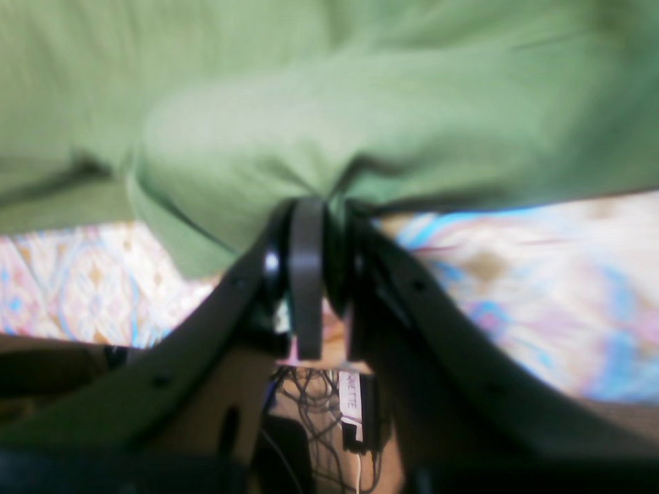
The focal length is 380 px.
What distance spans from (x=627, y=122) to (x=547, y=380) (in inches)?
3.53

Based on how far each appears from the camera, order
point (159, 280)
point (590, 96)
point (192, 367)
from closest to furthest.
point (192, 367), point (590, 96), point (159, 280)

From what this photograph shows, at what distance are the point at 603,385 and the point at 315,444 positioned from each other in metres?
1.045

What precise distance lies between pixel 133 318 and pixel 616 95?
0.262m

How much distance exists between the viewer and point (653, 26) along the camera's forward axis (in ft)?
0.348

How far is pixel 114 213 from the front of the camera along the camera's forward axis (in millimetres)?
225

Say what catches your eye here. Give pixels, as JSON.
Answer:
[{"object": "t-shirt", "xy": [325, 90]}]

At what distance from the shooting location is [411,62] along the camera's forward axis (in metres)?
0.134

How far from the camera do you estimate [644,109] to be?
0.108 metres

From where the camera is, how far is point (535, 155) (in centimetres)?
11.8

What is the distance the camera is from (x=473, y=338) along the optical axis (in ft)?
0.217

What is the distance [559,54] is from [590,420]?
11.2 centimetres

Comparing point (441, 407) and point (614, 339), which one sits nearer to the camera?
point (441, 407)

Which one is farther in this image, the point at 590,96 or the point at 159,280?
the point at 159,280

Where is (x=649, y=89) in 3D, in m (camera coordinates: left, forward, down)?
(-0.091, 0.107, -0.045)

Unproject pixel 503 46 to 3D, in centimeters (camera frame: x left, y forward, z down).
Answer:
(-5.7, 12.3, -6.6)

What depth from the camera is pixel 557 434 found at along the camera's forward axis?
0.048 meters

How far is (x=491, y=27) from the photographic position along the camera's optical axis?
0.124 meters
